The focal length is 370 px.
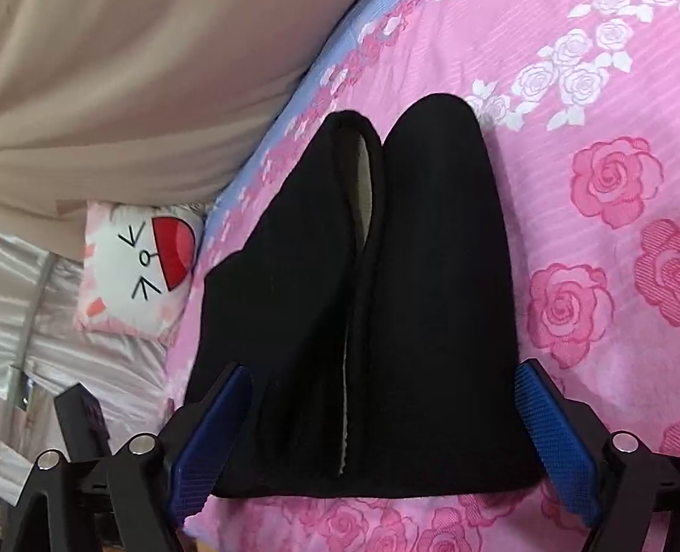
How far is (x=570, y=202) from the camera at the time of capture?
0.379 ft

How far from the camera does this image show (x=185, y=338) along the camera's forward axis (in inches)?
30.13

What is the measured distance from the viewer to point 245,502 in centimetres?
25.9

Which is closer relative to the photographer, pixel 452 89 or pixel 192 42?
pixel 452 89

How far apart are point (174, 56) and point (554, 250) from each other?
53.8 cm

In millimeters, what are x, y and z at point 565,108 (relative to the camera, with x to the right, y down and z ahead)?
(95, -73, 126)

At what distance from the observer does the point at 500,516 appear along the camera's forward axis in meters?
0.10

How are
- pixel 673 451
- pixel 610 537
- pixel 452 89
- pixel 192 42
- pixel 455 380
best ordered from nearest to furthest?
pixel 610 537 < pixel 673 451 < pixel 455 380 < pixel 452 89 < pixel 192 42

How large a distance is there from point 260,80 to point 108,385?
887mm

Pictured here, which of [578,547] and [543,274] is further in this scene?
[543,274]

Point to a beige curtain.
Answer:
(111, 16)

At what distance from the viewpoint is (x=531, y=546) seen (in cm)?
8.3

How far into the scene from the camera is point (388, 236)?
15.9cm

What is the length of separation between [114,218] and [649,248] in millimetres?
1043

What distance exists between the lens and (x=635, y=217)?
3.57 inches

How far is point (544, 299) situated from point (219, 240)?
0.69m

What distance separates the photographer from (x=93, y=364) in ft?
2.84

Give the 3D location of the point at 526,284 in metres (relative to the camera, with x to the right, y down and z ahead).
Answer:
(0.068, 0.004, 0.124)
